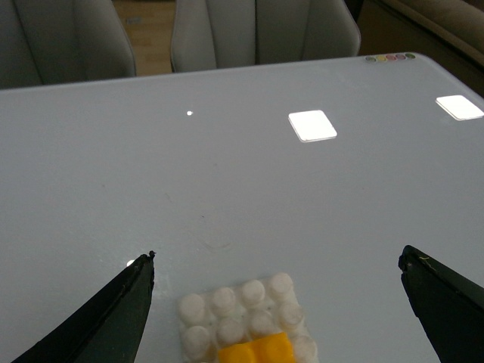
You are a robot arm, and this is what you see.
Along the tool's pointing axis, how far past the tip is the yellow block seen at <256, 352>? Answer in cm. ~7 centimeters.
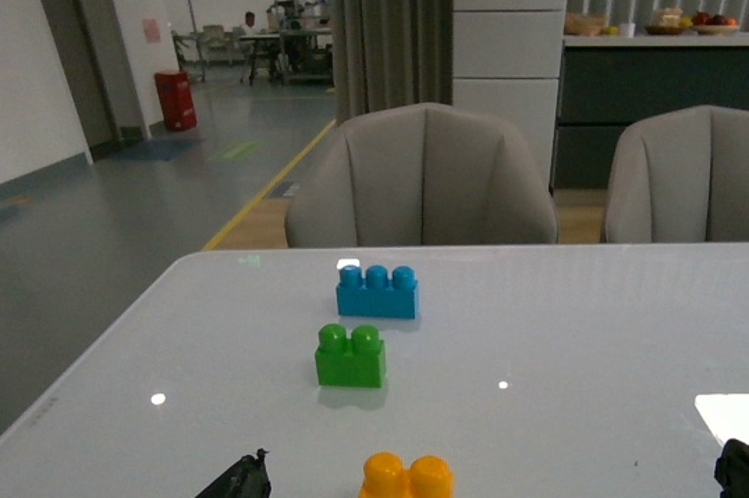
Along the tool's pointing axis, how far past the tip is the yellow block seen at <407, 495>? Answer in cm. ~19 centimeters.
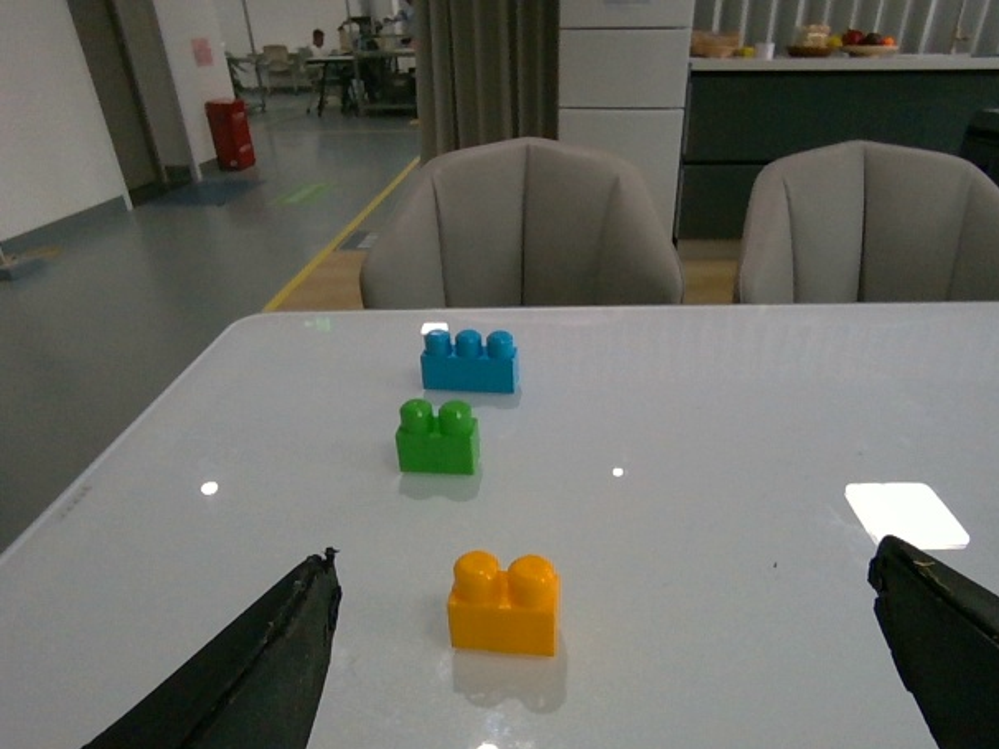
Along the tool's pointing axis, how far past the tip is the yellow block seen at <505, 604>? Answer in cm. ~19 centimeters.
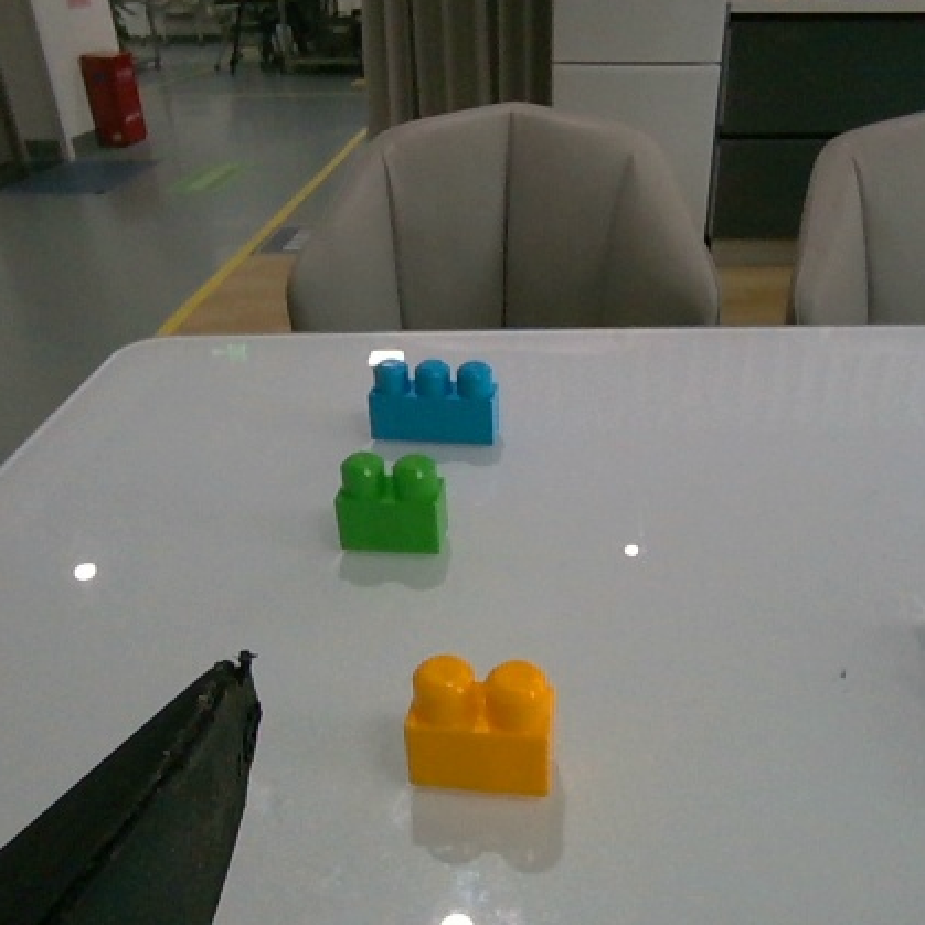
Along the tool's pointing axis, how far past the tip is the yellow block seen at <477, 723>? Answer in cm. ~19 centimeters.
